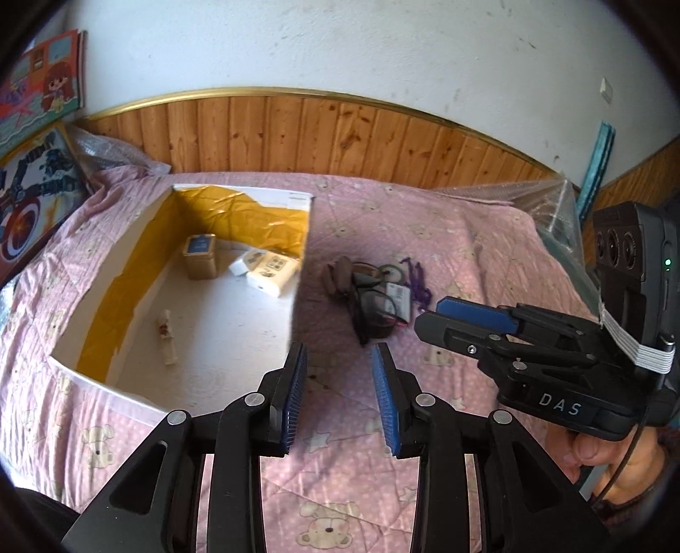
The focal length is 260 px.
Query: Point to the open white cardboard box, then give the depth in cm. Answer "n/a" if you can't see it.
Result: (128, 238), 24.5cm
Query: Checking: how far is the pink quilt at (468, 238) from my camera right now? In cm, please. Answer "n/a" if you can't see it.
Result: 55.5cm or so.
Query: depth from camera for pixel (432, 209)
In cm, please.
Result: Around 64.4cm.
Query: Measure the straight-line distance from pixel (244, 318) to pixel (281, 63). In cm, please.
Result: I'd say 57.4cm.
